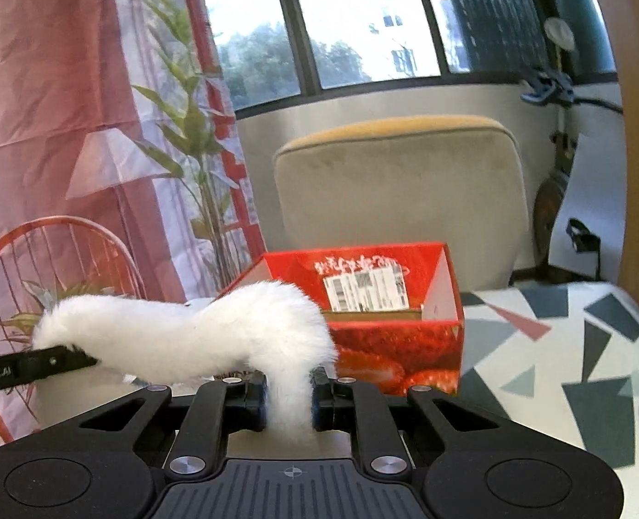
When you look at this picture and think about how far things are from the camera, which would you say is nearer, point (300, 8) or point (487, 252)?
point (487, 252)

Taking 4 m as the threshold, is point (348, 84) beyond it from the camera? Write 1 for yes and 0 for no.
0

If you measured from the camera, would point (385, 451) or point (304, 191) be closer?
point (385, 451)

is point (343, 186) closer than 1.4 m to the camera
Write 1 for yes and 0 for no.
1

Depth estimate for point (87, 107), please. Measure in m. Number only.
0.514

